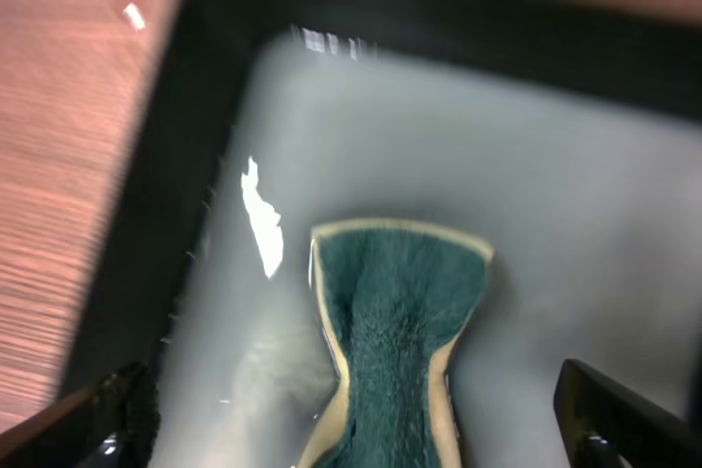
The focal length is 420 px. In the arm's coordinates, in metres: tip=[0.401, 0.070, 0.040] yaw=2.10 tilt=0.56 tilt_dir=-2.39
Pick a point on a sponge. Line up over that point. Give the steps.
Sponge: pixel (395, 434)
Going straight down, the gripper lands at: (363, 364)
Offset right in the image ≈ 0.009 m
Offset up in the image ≈ -0.018 m
Image right, in the arm's axes = (cos(yaw), sin(yaw)) = (cos(2.10), sin(2.10)) = (-0.505, 0.863)
Image up, in the arm's axes = (-sin(yaw), cos(yaw)) = (-0.863, -0.505)
Move = offset right × image right + offset up × image up = 0.009 × (-0.505, 0.863) + (-0.018) × (-0.863, -0.505) = (0.011, 0.017) m
Goal = tip + move = (0.401, 0.070) + (0.011, 0.017) = (0.412, 0.087) m
Distance to move = √(0.011² + 0.017²) = 0.02025 m
Lined up before the move (within 0.02 m)? 0.02025 ≥ 0.02, so no
